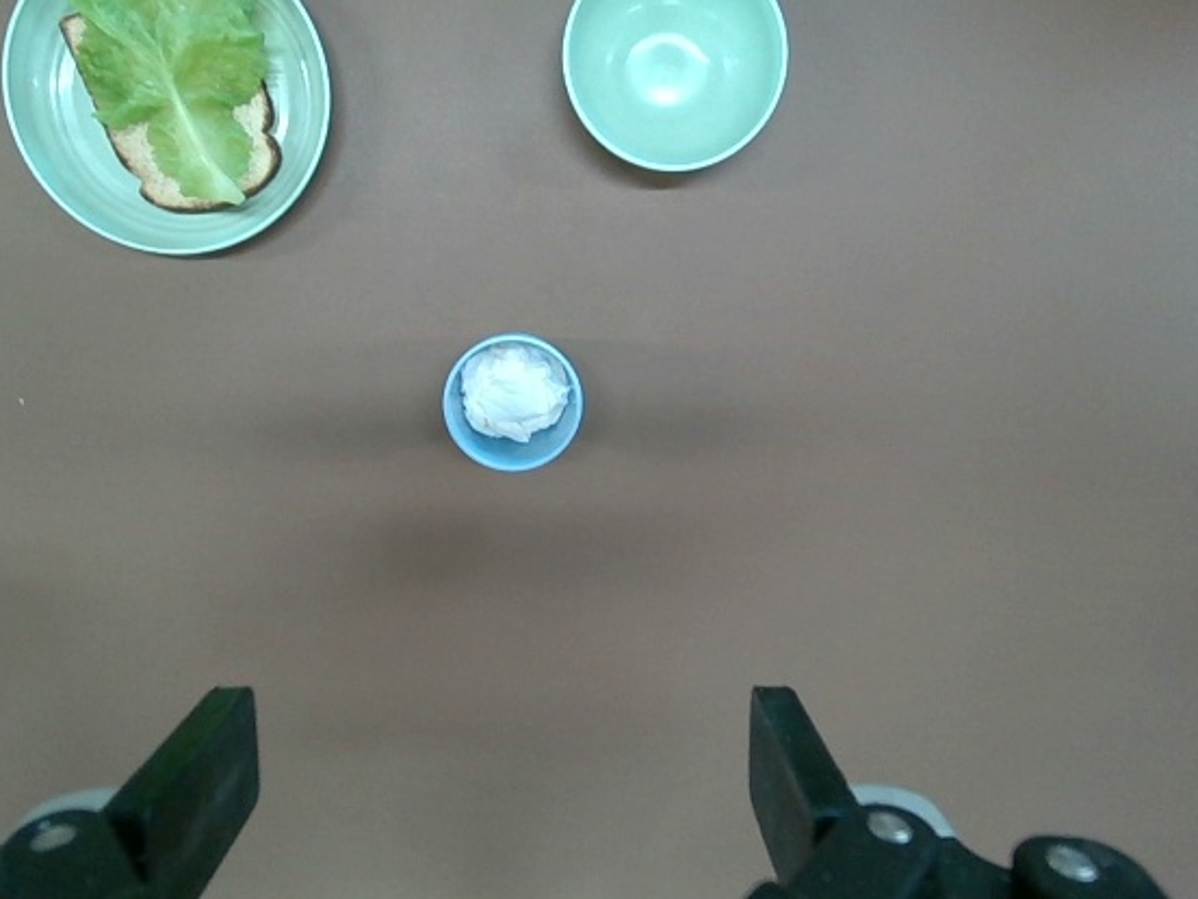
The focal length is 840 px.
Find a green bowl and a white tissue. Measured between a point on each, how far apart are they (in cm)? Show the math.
Green bowl: at (674, 42), depth ≈ 53.7 cm
White tissue: at (516, 388), depth ≈ 51.2 cm
Gap in the image plane ≈ 24.4 cm
Depth gap = 53.7 - 51.2 = 2.5 cm
Straight-line distance = sqrt(gap in the image plane^2 + depth gap^2) = sqrt(24.4^2 + 2.5^2) = 24.5 cm
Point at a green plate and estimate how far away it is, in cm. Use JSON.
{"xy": [63, 146], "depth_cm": 53.0}
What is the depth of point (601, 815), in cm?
63.7
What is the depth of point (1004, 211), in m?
0.574
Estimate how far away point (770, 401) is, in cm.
59.0
